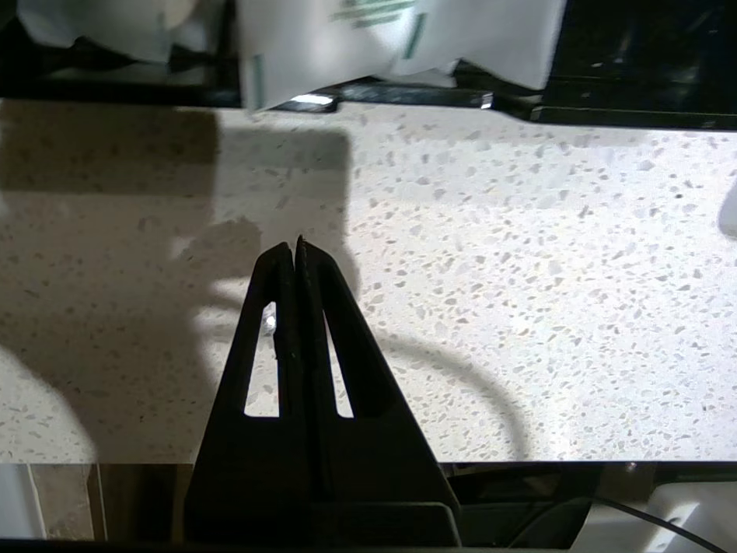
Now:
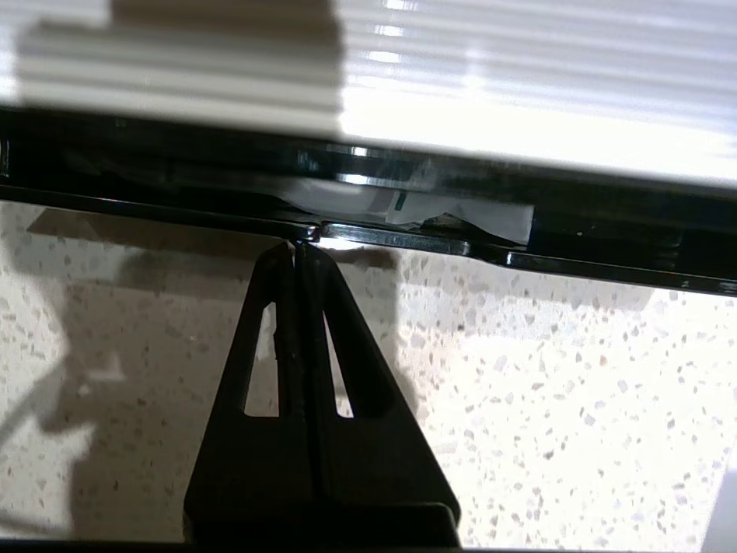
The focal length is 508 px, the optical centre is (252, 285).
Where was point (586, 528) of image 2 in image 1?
[633, 153]
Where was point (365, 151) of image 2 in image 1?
out of view
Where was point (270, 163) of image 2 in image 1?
moved
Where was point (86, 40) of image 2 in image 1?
out of view
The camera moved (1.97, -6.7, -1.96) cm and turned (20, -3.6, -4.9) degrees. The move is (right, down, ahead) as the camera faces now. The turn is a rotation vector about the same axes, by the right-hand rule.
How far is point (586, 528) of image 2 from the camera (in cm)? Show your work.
Match in image 1: (633, 153)
Lens distortion: small
Corrected for the turn = (633, 153) rotated by (-20, 3.6, 4.9) degrees = (680, 366)
Shift in y = 366 − 528 = -162 px
Pixels from centre = 366 − 285 = 81 px
Depth = (focal length × move down − pixels from centre × move ahead) / shift = (508 × (-6.7) − 81 × (-1.96)) / (-162) = (-3403.6 − (-158.76)) / (-162) = -3244.84 / (-162) = 20.0 cm
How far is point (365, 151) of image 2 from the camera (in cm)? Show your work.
Match in image 1: out of view, so can't triangulate
Estimated depth ≈ 10.1 cm
